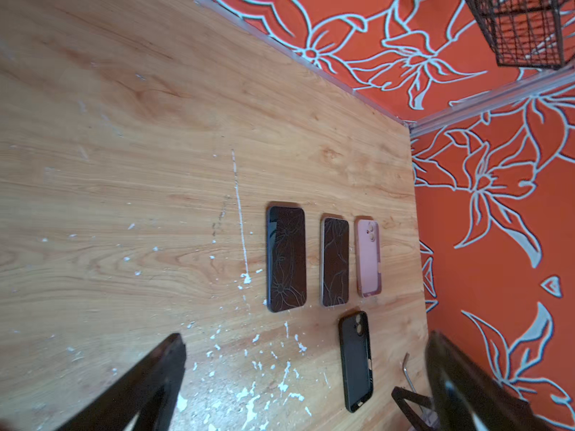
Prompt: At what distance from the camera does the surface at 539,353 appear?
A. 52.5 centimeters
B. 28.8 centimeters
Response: A. 52.5 centimeters

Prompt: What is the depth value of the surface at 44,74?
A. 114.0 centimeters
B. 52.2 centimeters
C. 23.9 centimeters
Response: C. 23.9 centimeters

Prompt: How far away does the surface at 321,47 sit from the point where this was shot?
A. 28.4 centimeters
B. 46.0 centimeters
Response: B. 46.0 centimeters

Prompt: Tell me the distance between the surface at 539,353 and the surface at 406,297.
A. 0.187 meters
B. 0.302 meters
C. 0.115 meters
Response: B. 0.302 meters

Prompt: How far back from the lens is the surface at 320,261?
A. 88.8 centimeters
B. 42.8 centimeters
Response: B. 42.8 centimeters

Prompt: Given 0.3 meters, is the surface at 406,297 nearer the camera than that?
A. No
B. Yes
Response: A. No

